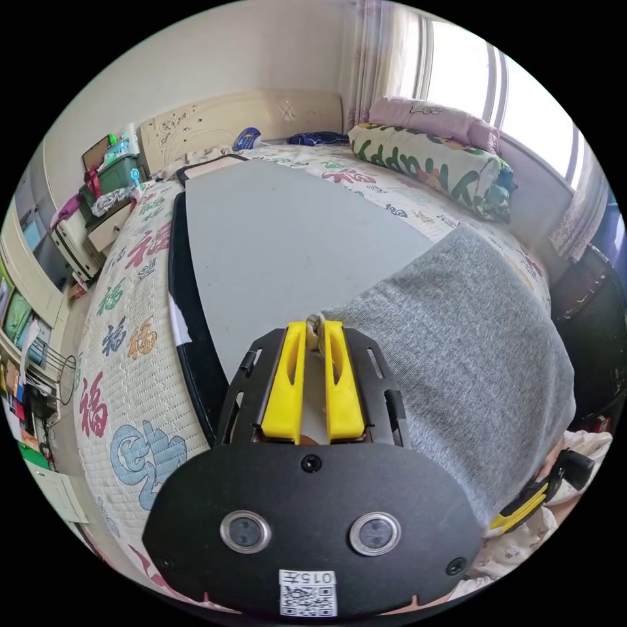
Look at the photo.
Using depth, how far is the spot at 208,232 from the spot at 344,224?
a: 39 centimetres
b: 21 centimetres
Answer: a
Can you tell how far the spot at 163,385 is from the camera?
a: 12 centimetres
b: 23 centimetres
Answer: b
need distance the spot at 224,373 to the spot at 367,239
a: 42 centimetres
b: 9 centimetres
c: 20 centimetres
d: 90 centimetres
Answer: a
Between the spot at 224,373 and the spot at 208,232, what's closest to the camera?
a: the spot at 208,232
b: the spot at 224,373
Answer: b
How far from the camera would you say the spot at 367,239 is?
a: 131 centimetres
b: 24 centimetres
c: 42 centimetres
d: 74 centimetres
Answer: c
